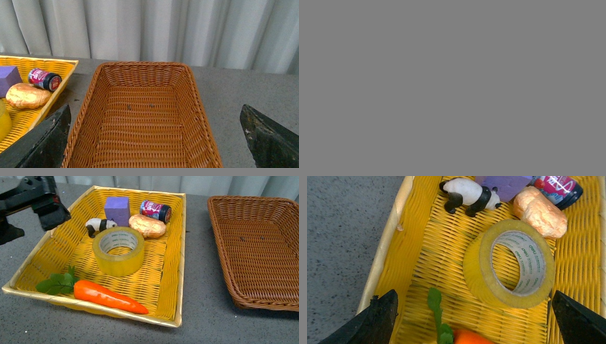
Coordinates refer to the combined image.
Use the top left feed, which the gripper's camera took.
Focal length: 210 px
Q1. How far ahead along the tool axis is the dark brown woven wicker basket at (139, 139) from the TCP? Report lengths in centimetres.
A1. 19.4 cm

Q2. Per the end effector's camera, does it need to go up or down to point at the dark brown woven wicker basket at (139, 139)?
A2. down

